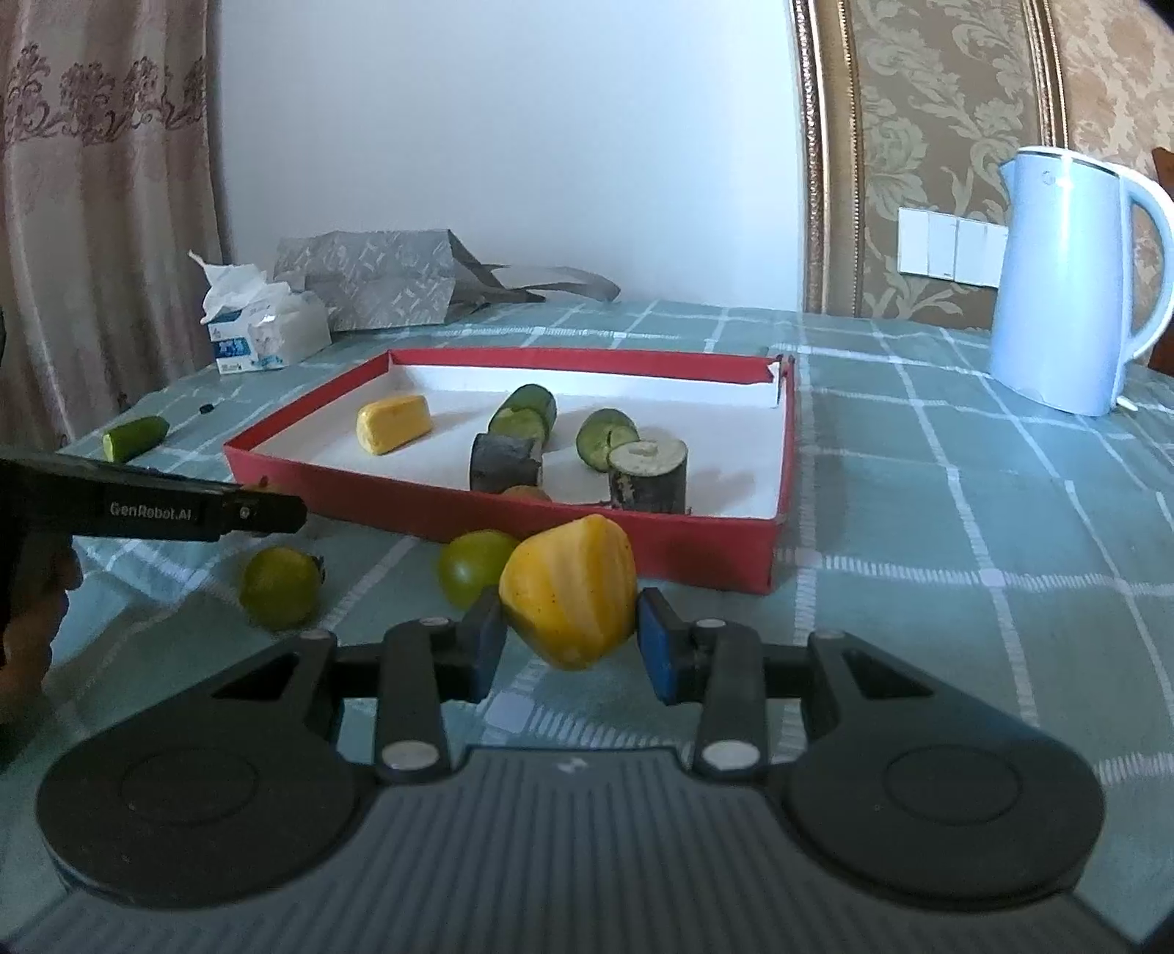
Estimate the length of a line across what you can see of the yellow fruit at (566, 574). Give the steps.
Physical span ≈ 3.3 cm
Opposite edges: (548, 529), (600, 657)
Apparent span = √((600 − 548)² + (657 − 529)²) = 138 px
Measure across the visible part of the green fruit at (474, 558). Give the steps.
Physical span ≈ 3.0 cm
Opposite edges: (451, 602), (489, 530)
Apparent span = √((489 − 451)² + (602 − 530)²) = 81 px
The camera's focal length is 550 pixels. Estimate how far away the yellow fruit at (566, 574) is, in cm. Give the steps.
Distance = focal length × physical span / apparent span = 550 × 3.3 / 138 = 13.2 cm
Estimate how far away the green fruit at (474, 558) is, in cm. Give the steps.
Distance = focal length × physical span / apparent span = 550 × 3.0 / 81 = 20.4 cm
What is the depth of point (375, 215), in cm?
91.5
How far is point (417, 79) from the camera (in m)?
0.765
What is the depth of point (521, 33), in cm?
68.0
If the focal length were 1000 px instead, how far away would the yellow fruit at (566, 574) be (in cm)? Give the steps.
Distance = focal length × physical span / apparent span = 1000 × 3.3 / 138 = 23.9 cm
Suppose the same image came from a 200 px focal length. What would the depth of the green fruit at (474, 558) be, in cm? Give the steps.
Distance = focal length × physical span / apparent span = 200 × 3.0 / 81 = 7.4 cm
